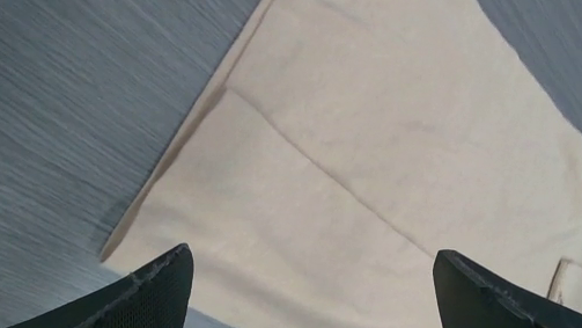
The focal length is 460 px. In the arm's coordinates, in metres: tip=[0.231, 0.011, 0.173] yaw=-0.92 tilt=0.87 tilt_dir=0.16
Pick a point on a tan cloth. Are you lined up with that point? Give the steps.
Tan cloth: at (378, 136)
Spot straight below the gripper: (194, 196)
Offset right in the image ≈ 0.142 m
Offset up in the image ≈ 0.038 m
Image right, in the arm's axes = (cos(yaw), sin(yaw)) = (cos(-0.92), sin(-0.92)) = (0.606, -0.796)
Image up, in the arm's axes = (-sin(yaw), cos(yaw)) = (0.796, 0.606)
Move = offset right × image right + offset up × image up = 0.142 × (0.606, -0.796) + 0.038 × (0.796, 0.606) = (0.116, -0.090) m
Goal = tip + move = (0.231, 0.011) + (0.116, -0.090) = (0.347, -0.079) m
Distance to move = √(0.116² + (-0.090)²) = 0.147 m
Lined up (within 0.02 m)? 0.147 ≥ 0.02, so no
